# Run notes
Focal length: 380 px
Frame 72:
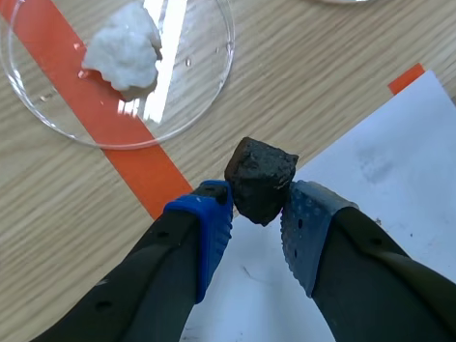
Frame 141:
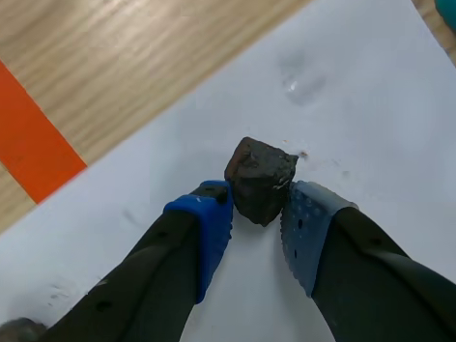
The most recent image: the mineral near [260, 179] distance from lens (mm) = 132
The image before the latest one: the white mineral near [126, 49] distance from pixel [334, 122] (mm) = 90
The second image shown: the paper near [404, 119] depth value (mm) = 133
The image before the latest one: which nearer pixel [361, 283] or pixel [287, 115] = pixel [361, 283]
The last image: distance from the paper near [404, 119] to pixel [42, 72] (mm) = 119
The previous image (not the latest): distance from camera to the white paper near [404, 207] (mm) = 163
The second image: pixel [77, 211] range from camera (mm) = 117
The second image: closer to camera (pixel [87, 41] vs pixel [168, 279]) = pixel [168, 279]
